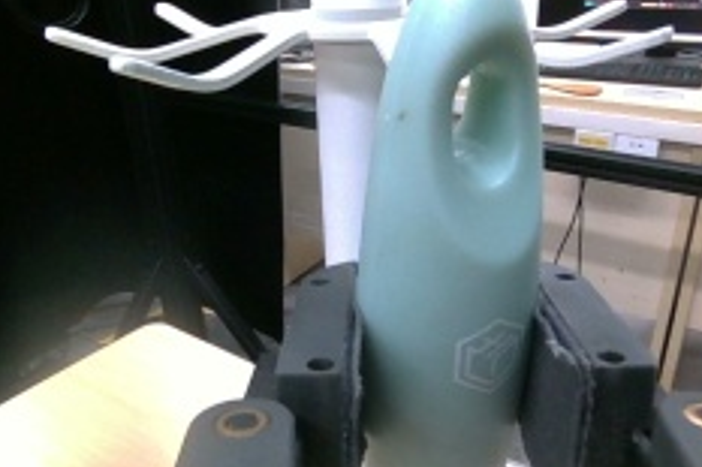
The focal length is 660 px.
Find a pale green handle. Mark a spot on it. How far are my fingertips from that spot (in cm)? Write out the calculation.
Where the fingertips would meet: pixel (430, 314), depth ≈ 11.2 cm
Pale green handle: pixel (447, 263), depth ≈ 8.3 cm
Forward = object depth - fingertip depth = 8.3 - 11.2 = -2.9 cm
Right of the fingertips ≈ 0.0 cm
Down from the fingertips ≈ -0.8 cm
Straight-line distance = √(forward² + right² + down²) = √((-2.9)² + 0.0² + (-0.8)²) = 3.0 cm
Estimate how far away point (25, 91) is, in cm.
146.3
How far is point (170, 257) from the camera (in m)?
1.76
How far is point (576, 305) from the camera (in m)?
0.09
